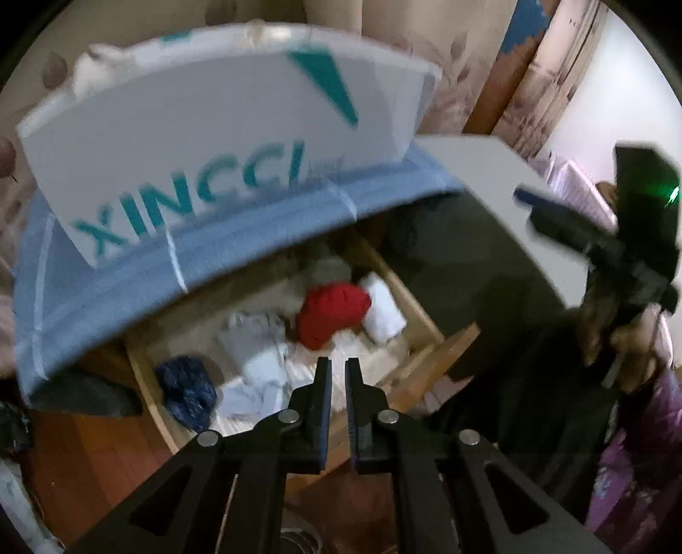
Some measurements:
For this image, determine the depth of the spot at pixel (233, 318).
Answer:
Approx. 34.4 centimeters
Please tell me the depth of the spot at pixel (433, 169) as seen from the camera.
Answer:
Approx. 26.1 centimeters
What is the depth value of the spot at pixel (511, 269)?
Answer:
Approx. 32.2 centimeters
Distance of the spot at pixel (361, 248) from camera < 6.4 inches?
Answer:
No
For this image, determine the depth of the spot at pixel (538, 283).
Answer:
Approx. 29.5 centimeters
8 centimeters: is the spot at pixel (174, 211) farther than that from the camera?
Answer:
Yes
